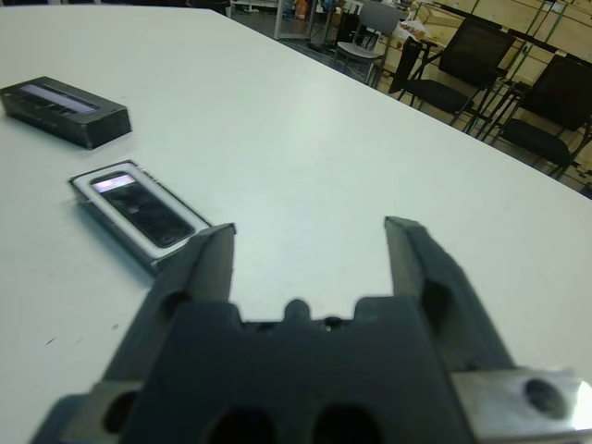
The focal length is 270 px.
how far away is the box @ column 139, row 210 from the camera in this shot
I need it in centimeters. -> about 19.0 cm
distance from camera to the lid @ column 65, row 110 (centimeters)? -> about 24.8 cm
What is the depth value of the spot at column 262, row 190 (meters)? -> about 0.272 m
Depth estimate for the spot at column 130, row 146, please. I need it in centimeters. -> about 27.4 cm
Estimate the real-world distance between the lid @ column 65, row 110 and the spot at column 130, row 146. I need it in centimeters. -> about 6.0 cm
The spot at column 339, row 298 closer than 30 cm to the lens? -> yes
